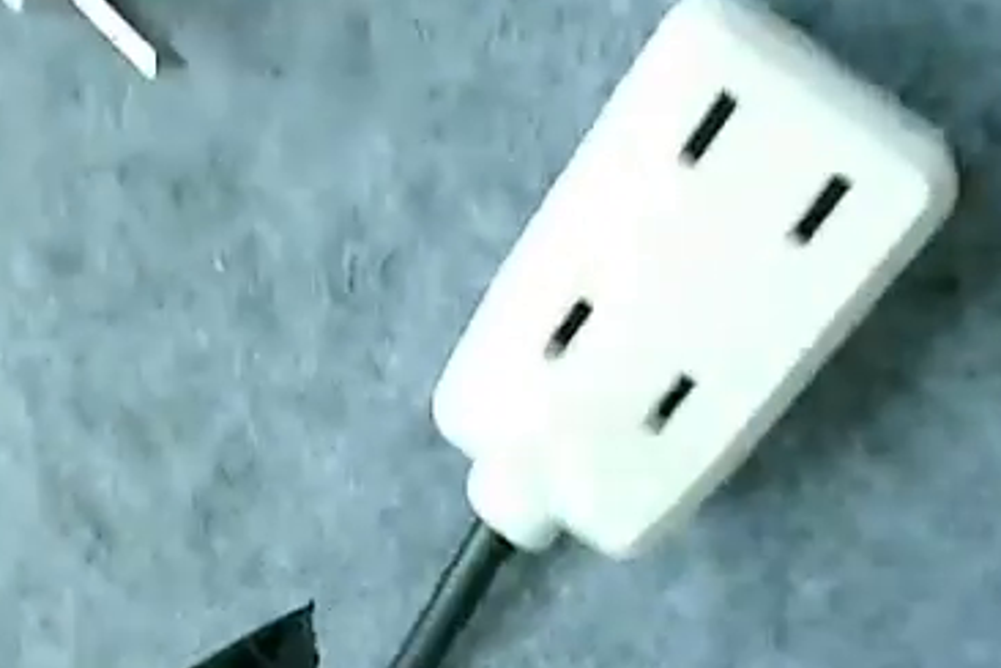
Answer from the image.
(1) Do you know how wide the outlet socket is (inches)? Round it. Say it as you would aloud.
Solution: One inch.
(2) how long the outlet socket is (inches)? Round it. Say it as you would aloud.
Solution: Two inches.
